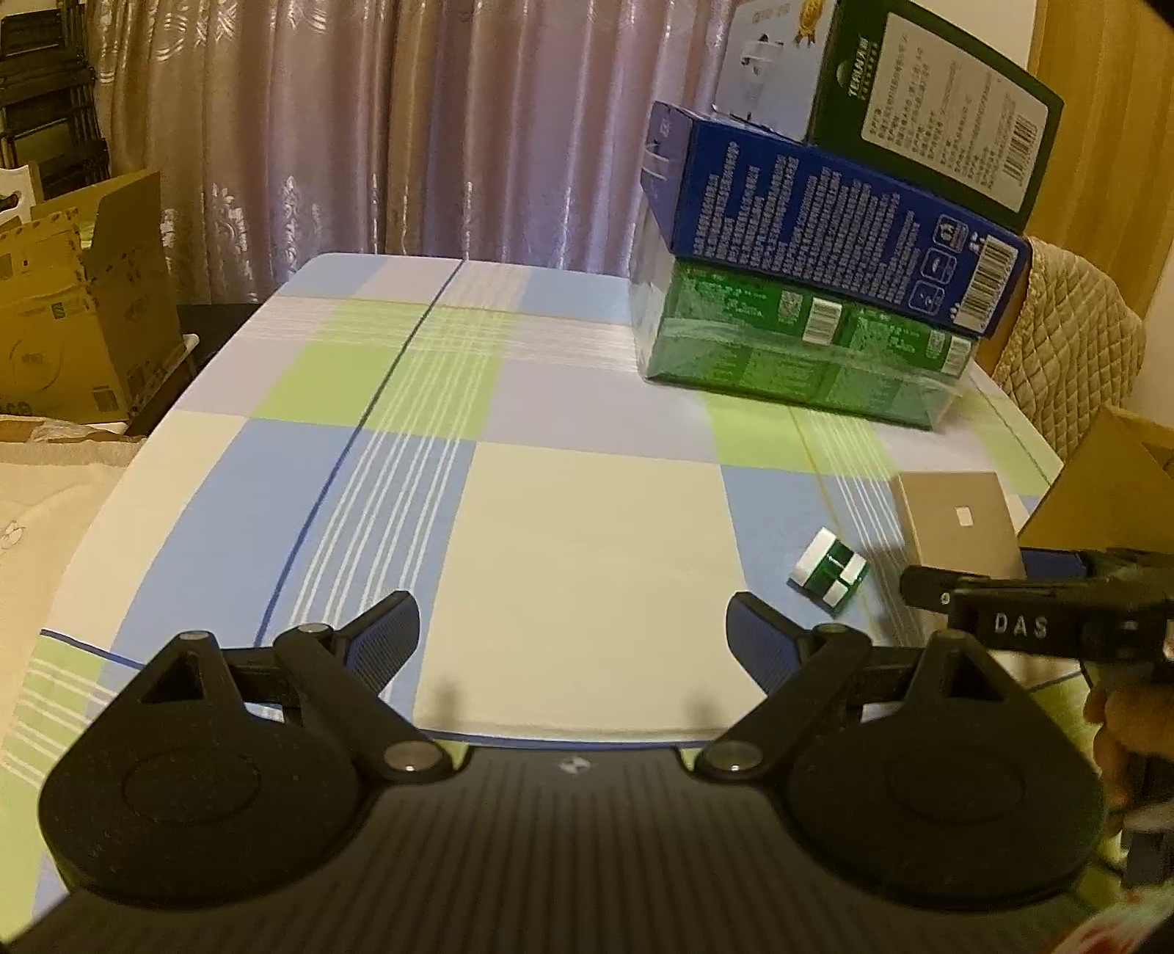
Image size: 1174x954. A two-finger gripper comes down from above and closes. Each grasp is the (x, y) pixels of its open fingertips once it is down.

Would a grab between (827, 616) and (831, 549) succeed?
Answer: Yes

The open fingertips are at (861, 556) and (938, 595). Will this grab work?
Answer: No

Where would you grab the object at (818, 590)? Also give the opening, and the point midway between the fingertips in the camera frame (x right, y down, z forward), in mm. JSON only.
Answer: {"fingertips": [[770, 547], [875, 616]], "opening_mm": 69, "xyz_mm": [128, 60, 257]}

